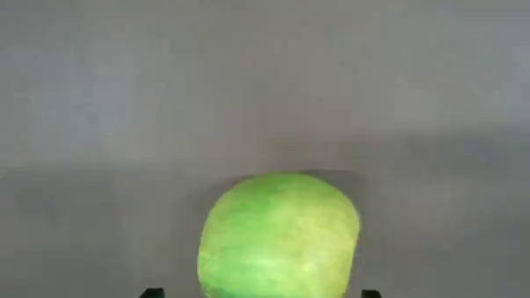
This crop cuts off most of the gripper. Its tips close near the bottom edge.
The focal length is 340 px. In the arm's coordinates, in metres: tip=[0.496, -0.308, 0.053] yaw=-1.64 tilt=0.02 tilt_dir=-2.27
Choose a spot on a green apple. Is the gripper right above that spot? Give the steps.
Green apple: at (279, 258)
Where the gripper would land: (264, 295)
Gap right in the picture ≈ 0.007 m
Gap up in the picture ≈ 0.025 m
Picture right, in the arm's axes = (cos(yaw), sin(yaw)) = (cos(-1.64), sin(-1.64)) = (-0.069, -0.998)
Picture up, in the arm's axes = (-sin(yaw), cos(yaw)) = (0.998, -0.069)
Move = gap right · picture right + gap up · picture up = 0.007 · (-0.069, -0.998) + 0.025 · (0.998, -0.069) = (0.024, -0.009) m
New position = tip + move = (0.496, -0.308) + (0.024, -0.009) = (0.520, -0.317) m
Length of the move = √(0.024² + (-0.009)²) = 0.026 m
Lined up (within 0.02 m)? 0.026 ≥ 0.02, so no
